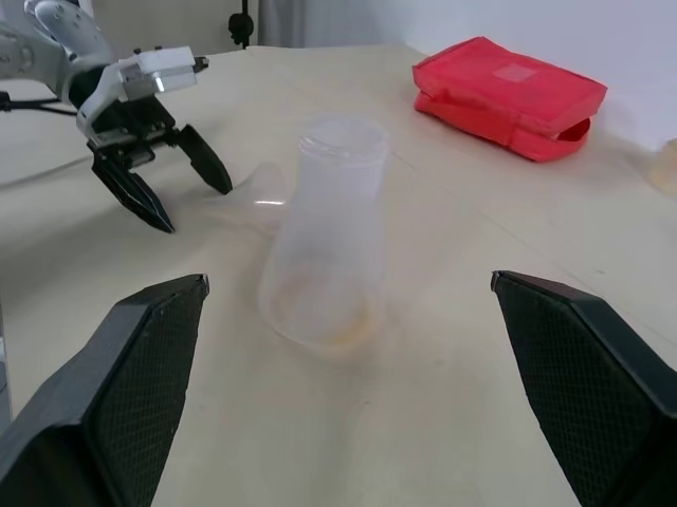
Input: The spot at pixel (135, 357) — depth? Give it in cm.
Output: 6.5 cm
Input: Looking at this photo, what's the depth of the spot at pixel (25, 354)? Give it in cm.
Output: 25.2 cm
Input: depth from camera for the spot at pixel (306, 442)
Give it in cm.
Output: 22.8 cm
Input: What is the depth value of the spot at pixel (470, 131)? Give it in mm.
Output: 587 mm
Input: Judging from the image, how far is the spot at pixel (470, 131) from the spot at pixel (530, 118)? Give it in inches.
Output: 3.2 in
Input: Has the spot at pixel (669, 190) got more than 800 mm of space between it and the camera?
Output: no
